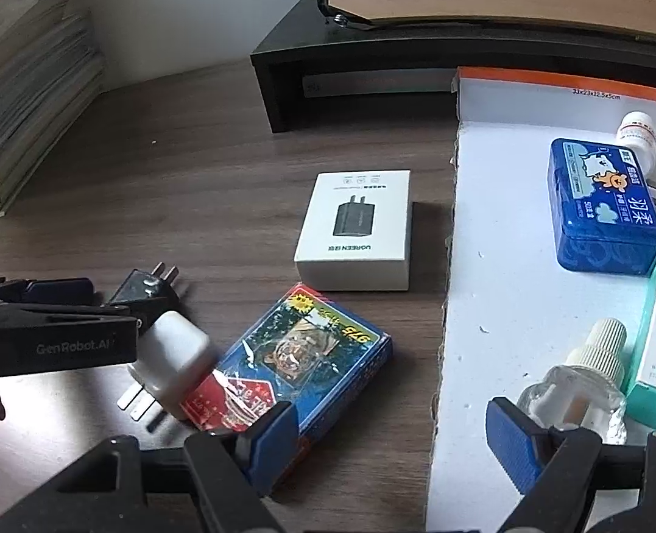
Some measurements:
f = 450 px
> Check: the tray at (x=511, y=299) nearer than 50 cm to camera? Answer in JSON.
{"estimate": true}
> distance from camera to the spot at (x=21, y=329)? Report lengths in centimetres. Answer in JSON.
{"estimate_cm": 14.5}
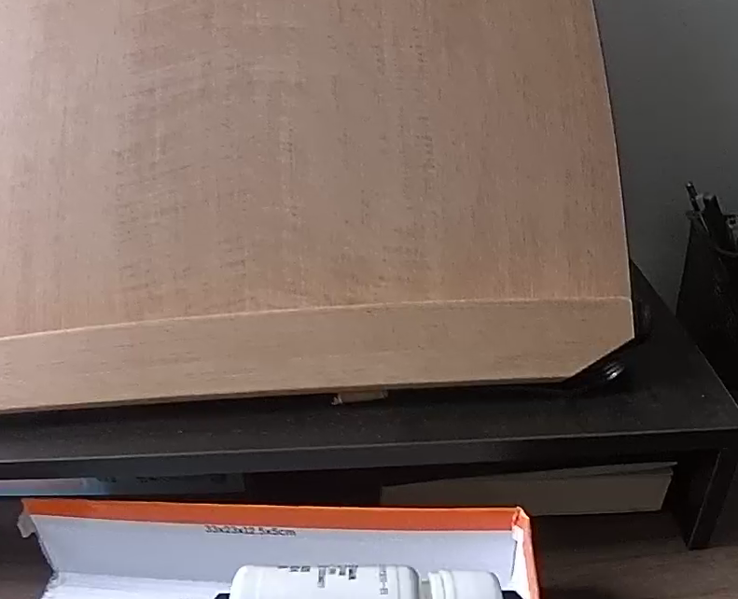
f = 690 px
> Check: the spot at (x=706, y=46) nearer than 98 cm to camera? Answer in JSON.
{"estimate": true}
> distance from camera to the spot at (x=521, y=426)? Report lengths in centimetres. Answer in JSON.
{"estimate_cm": 27.5}
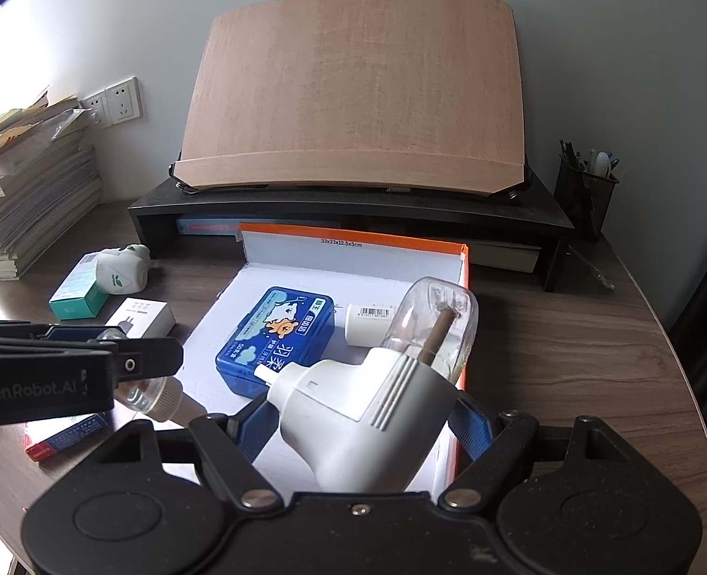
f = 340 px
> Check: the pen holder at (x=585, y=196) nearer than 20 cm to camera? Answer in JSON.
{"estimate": false}
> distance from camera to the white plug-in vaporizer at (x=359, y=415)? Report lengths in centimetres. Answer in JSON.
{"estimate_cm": 10.0}
